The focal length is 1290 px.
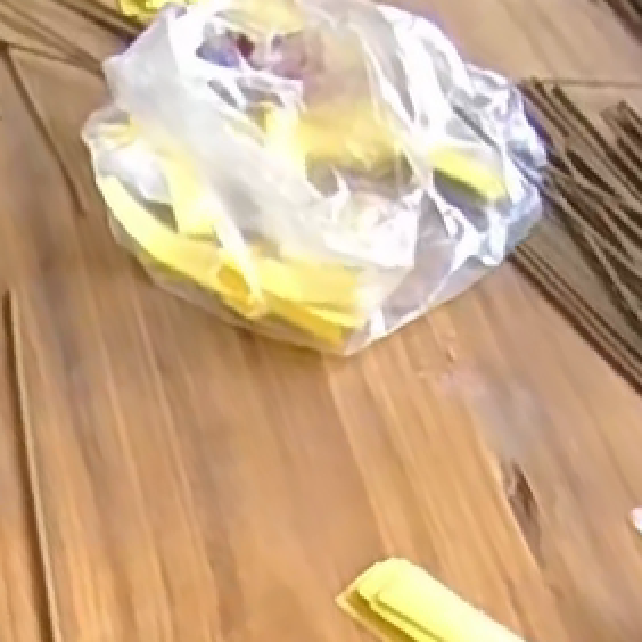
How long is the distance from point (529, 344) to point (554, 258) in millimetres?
62

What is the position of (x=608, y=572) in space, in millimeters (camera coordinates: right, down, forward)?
(117, 102, 525)

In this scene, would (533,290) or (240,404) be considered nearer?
(240,404)

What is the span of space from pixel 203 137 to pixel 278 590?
0.194m

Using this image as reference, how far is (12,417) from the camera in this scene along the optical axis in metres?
0.563

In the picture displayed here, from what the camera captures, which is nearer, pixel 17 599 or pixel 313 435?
pixel 17 599

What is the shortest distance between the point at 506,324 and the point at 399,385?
6.8 cm

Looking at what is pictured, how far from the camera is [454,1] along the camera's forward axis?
0.831 m

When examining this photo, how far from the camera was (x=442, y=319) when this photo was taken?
0.624 metres

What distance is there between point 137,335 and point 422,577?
181mm

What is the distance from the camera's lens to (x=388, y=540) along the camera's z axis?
1.731 feet

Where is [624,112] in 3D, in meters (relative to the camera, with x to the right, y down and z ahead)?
(0.173, -0.119, 0.742)

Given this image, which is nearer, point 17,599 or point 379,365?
point 17,599

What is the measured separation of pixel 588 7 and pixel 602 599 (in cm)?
44.3

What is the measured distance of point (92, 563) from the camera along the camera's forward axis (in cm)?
51.3

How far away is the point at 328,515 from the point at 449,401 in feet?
0.278

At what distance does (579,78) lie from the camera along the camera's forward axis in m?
0.767

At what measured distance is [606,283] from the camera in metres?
0.640

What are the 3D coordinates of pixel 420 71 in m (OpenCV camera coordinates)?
(0.052, -0.131, 0.684)

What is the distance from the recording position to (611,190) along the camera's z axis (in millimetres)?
692

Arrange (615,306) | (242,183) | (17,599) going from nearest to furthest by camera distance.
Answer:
(17,599) < (242,183) < (615,306)

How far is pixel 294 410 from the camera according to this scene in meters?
0.577

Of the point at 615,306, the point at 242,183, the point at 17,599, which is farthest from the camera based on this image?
the point at 615,306
